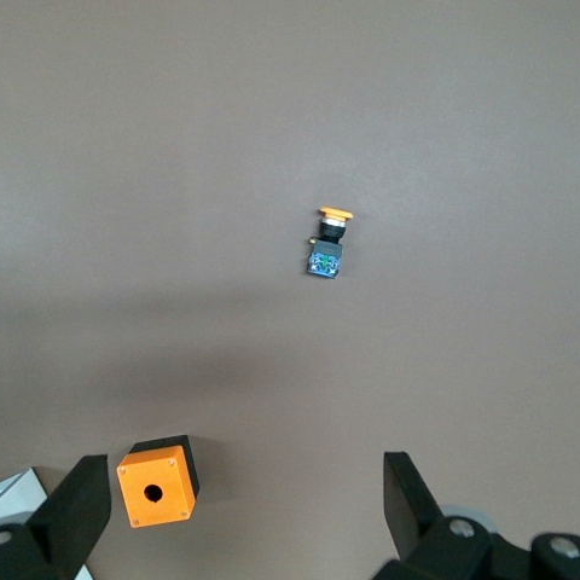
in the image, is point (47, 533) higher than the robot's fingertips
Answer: no
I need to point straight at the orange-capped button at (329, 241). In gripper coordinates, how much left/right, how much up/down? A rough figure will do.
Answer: right 73 millimetres; up 74 millimetres
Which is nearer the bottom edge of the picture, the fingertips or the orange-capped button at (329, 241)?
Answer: the fingertips
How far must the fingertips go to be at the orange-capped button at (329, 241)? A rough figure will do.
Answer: 393 millimetres
